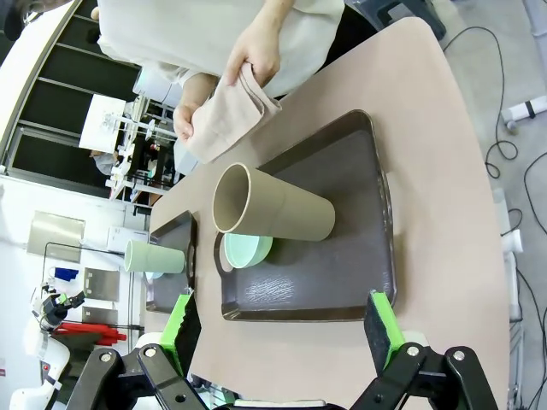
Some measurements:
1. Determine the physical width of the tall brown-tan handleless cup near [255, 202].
71 millimetres
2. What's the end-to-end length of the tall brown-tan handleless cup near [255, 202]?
166 millimetres
